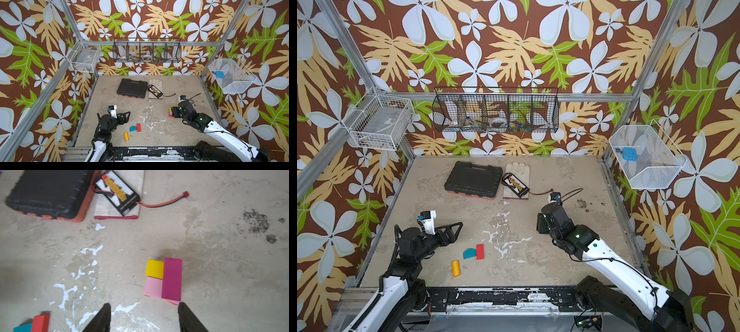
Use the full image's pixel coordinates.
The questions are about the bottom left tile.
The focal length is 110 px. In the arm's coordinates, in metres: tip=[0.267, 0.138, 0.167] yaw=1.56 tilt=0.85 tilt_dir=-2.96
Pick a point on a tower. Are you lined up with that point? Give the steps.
Tower: pixel (164, 279)
Going straight down, the gripper lands at: (158, 298)
Offset right in the image ≈ 0.018 m
Offset up in the image ≈ 0.030 m
Image right, in the arm's axes = (cos(yaw), sin(yaw)) = (cos(1.56), sin(1.56)) = (0.011, 1.000)
Image up, in the arm's axes = (-sin(yaw), cos(yaw)) = (-1.000, 0.011)
Move = offset right * image right + offset up * image up = 0.018 * (0.011, 1.000) + 0.030 * (-1.000, 0.011) = (-0.030, 0.018) m
New position = tip + move = (0.267, 0.138) + (-0.030, 0.018) = (0.237, 0.156) m
Length of the move = sqrt((-0.030)^2 + 0.018^2) = 0.035 m
Lined up (within 0.02 m)? 0.035 >= 0.02, so no
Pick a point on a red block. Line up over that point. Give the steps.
Red block: pixel (39, 329)
Going straight down, the gripper lands at: (158, 298)
Offset right in the image ≈ -0.268 m
Offset up in the image ≈ -0.060 m
Image right, in the arm's axes = (cos(yaw), sin(yaw)) = (cos(1.56), sin(1.56)) = (0.011, 1.000)
Image up, in the arm's axes = (-sin(yaw), cos(yaw)) = (-1.000, 0.011)
Move = offset right * image right + offset up * image up = -0.268 * (0.011, 1.000) + (-0.060) * (-1.000, 0.011) = (0.057, -0.269) m
New position = tip + move = (0.267, 0.138) + (0.057, -0.269) = (0.324, -0.131) m
Length of the move = sqrt(0.057^2 + (-0.269)^2) = 0.275 m
Lined up to begin with (within 0.02 m)? 0.275 >= 0.02, so no
